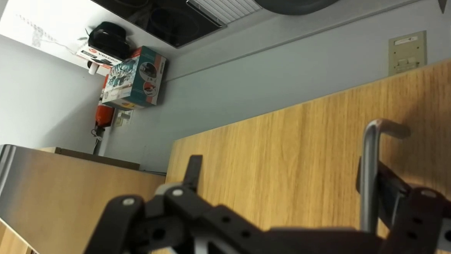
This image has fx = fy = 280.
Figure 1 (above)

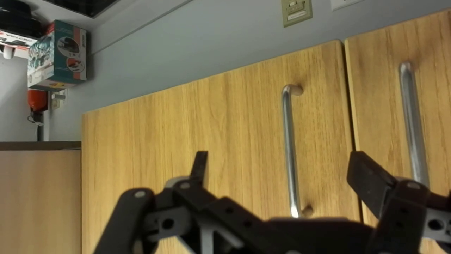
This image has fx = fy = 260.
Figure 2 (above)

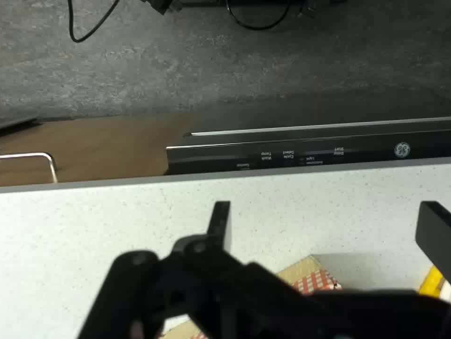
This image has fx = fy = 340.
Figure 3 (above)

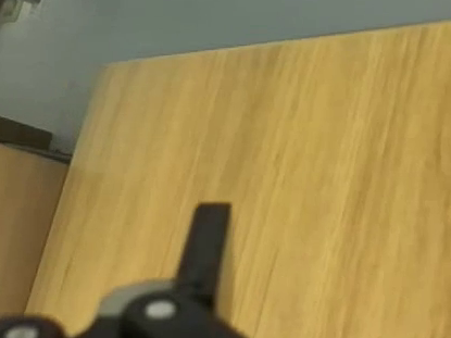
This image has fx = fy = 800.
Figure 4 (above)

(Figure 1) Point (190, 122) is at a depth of 1147 mm.
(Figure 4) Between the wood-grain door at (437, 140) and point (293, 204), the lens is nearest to the wood-grain door at (437, 140).
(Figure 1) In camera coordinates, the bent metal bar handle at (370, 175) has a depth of 142 mm.
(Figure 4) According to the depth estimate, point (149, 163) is 448 mm from the camera.
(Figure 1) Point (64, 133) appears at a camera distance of 1610 mm.
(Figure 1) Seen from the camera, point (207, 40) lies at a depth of 1149 mm.
